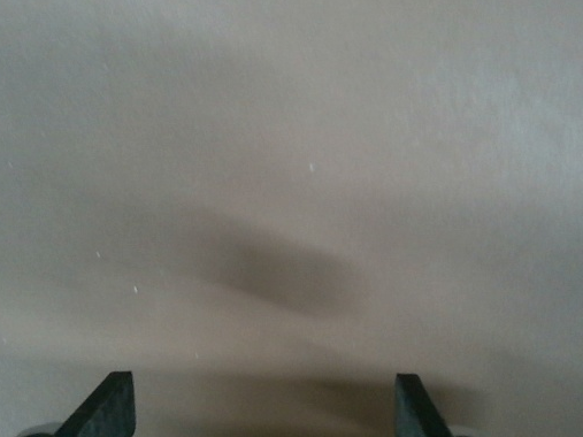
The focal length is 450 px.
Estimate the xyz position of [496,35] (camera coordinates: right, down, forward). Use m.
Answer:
(0.084, -0.075, 0.184)

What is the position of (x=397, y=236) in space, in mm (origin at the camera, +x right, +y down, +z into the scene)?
(50, 8, 210)

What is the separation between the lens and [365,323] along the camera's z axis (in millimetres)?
223

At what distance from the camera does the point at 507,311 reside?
0.708ft

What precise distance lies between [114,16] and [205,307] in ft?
0.461

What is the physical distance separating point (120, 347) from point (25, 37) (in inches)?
6.18

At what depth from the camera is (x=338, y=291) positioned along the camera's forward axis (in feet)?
0.720

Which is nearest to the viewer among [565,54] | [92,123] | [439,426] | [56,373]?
[439,426]

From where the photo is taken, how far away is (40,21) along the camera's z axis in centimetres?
19.6

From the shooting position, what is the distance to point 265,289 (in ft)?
0.727

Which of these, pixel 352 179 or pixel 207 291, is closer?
pixel 352 179

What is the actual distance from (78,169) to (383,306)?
162 mm

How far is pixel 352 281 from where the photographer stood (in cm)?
21.7

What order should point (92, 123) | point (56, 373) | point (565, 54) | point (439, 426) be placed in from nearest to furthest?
1. point (439, 426)
2. point (565, 54)
3. point (92, 123)
4. point (56, 373)

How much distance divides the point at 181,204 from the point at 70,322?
0.304 feet

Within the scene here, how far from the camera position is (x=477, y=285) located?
0.213 meters

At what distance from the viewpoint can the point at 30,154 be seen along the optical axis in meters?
0.212

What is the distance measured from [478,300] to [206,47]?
173 millimetres

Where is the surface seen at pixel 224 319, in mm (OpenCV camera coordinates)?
(-34, 52, 228)

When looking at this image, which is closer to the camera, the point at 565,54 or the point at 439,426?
the point at 439,426

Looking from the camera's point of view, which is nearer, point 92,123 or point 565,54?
point 565,54

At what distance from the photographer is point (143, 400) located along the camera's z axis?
0.245 meters

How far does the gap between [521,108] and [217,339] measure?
181 millimetres
